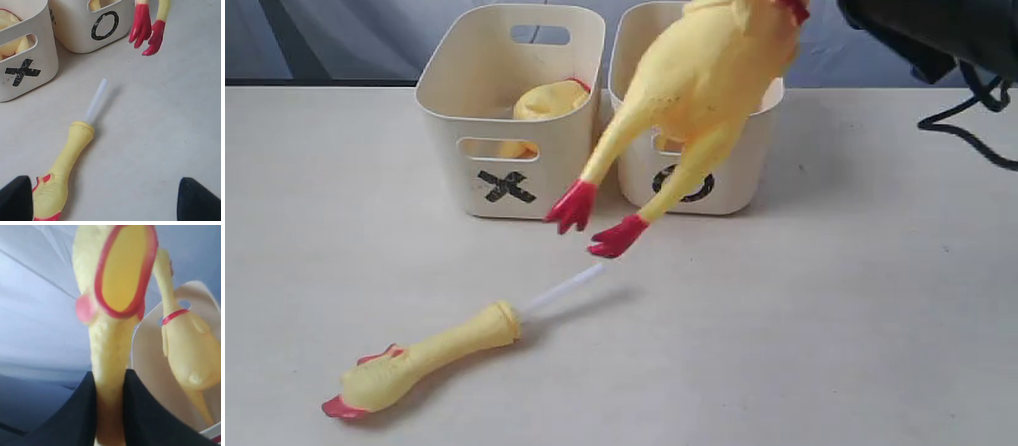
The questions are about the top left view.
The range from the camera to the white tube seen at <96, 102> is 50 centimeters.
